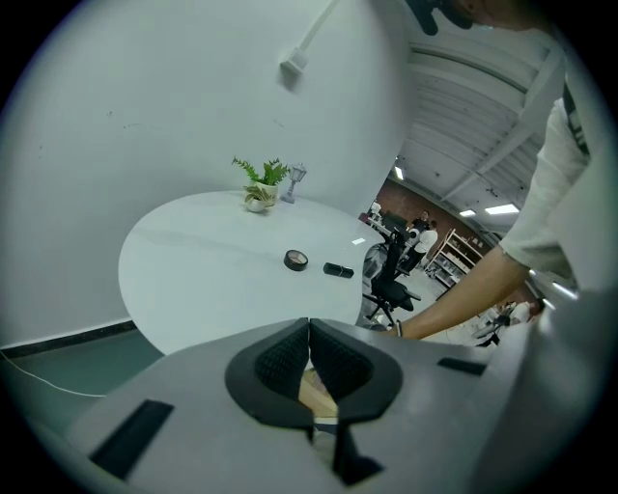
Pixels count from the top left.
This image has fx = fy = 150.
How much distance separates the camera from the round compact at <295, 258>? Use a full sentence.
The round compact at <295, 258> appears at a camera distance of 11.7 inches.
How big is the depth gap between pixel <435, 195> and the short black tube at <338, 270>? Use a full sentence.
Measured from the camera, pixel <435, 195> sits behind the short black tube at <338, 270> by 137.2 inches.
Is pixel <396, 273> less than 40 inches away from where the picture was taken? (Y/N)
N
